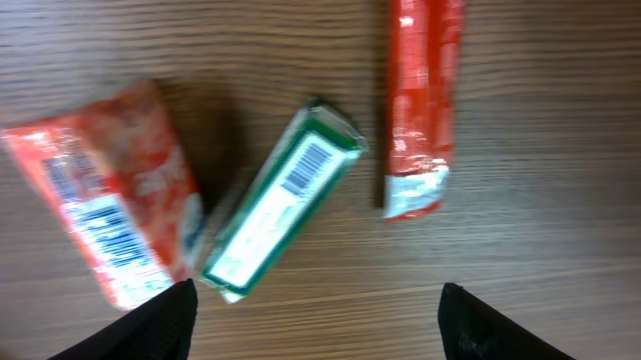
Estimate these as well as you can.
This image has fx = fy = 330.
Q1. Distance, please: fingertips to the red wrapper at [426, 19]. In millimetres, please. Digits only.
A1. 107

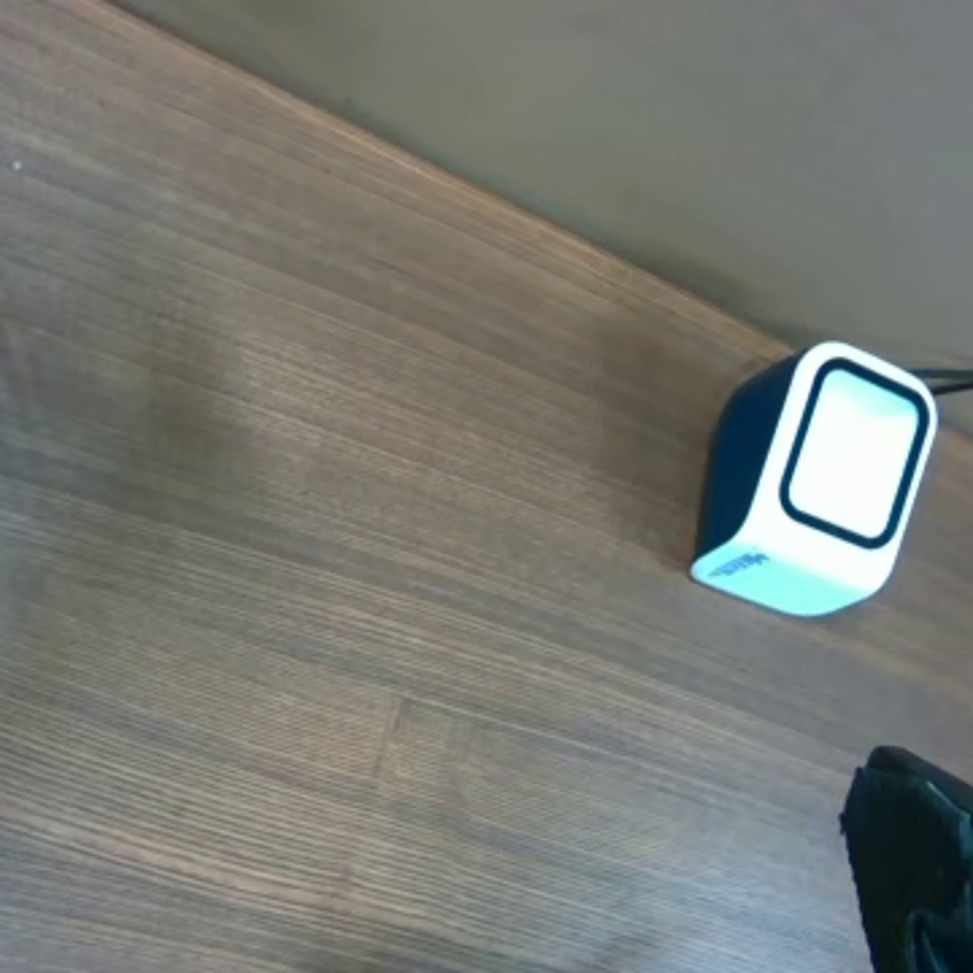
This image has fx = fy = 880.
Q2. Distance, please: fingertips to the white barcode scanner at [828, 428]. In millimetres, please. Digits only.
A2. 394

